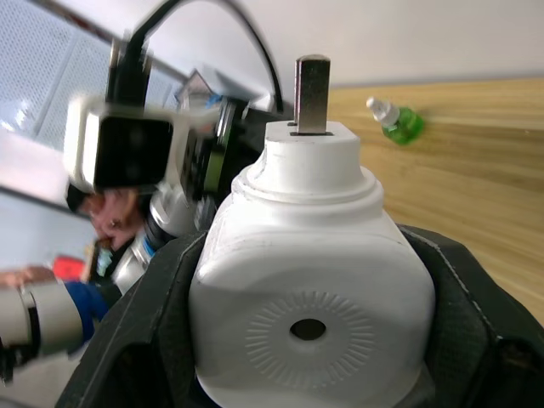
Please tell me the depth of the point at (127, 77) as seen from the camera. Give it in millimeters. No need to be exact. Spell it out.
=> one hundred sixty-four millimetres
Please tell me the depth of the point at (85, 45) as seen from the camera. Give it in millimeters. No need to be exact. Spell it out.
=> one thousand one hundred one millimetres
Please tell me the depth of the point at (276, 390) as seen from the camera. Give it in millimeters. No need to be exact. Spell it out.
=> eighty-one millimetres
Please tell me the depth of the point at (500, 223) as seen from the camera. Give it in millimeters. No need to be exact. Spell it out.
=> three hundred ten millimetres
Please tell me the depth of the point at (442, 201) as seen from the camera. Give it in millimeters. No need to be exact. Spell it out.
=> three hundred seventy-one millimetres
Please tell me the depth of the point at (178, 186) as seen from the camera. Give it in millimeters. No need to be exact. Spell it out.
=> one hundred ninety-three millimetres
